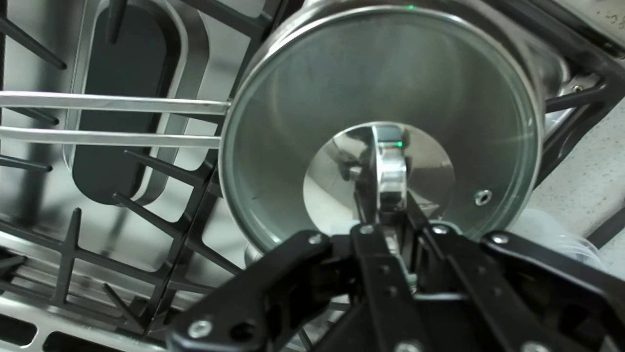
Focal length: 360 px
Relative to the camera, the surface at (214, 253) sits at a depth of 39 centimeters.
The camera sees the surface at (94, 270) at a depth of 46 centimeters.
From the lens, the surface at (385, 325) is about 7 centimeters away.
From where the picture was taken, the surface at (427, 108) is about 17 centimeters away.
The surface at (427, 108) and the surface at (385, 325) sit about 12 centimeters from each other.
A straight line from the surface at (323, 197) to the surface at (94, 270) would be 41 centimeters long.
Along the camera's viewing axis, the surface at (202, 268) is 46 centimeters out.
